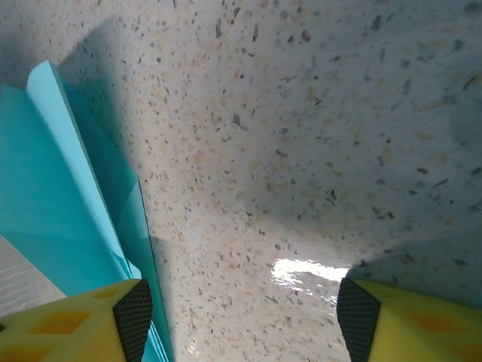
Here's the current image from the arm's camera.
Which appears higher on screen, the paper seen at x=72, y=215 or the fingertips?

the paper seen at x=72, y=215

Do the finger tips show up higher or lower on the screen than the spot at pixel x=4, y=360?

higher

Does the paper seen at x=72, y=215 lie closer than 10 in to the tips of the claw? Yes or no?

yes

